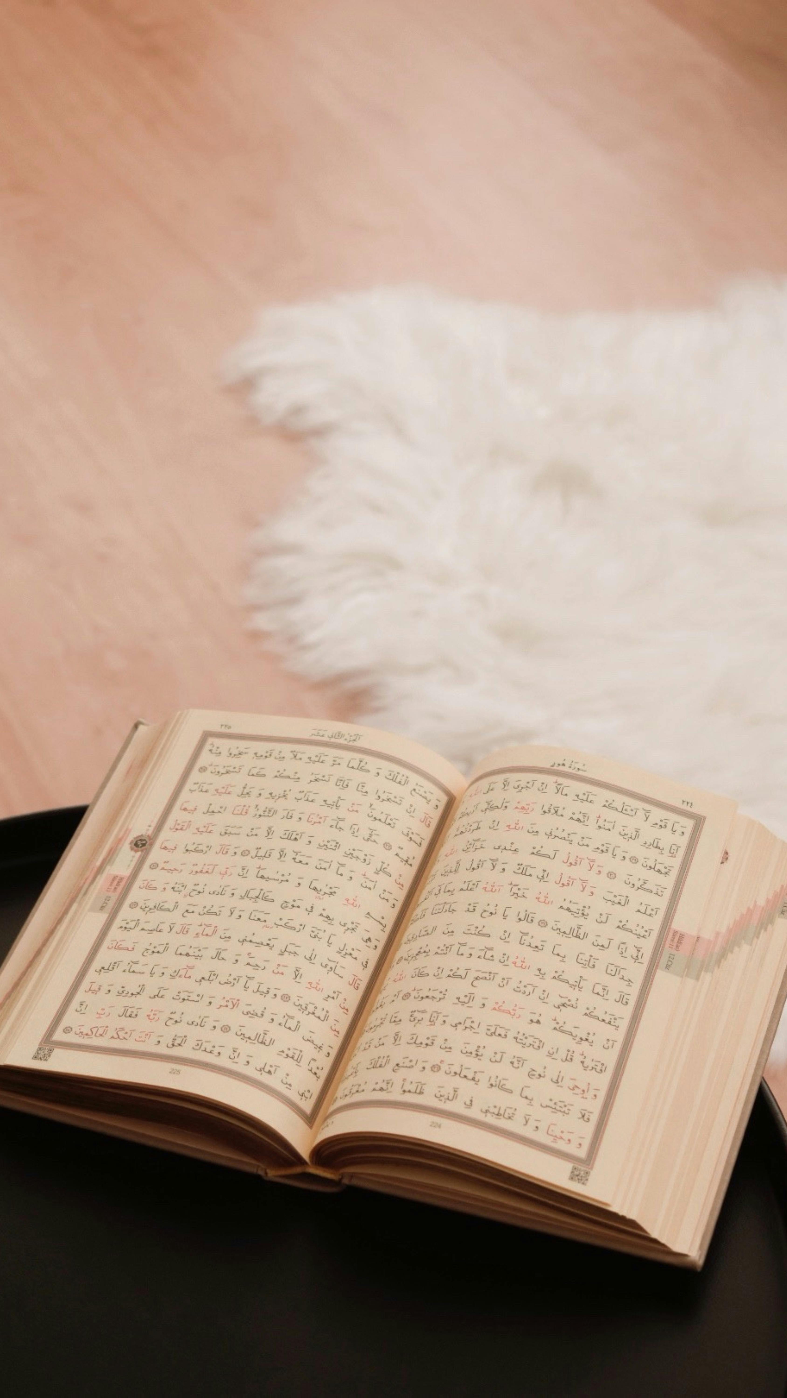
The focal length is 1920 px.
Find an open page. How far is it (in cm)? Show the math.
Location: (539, 969)
Edge pixels: (451, 1149), (636, 772)
Size in pixels = sqrt((636 - 451)^2 + (1149 - 772)^2) = 420 px
Real size ≈ 16.5 cm
Depth = focal length * real size / size in pixels = 1920 * 16.5 / 420 = 75.4 cm
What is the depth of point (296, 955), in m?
0.778
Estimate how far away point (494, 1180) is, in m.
0.718
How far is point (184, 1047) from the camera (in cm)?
74.8
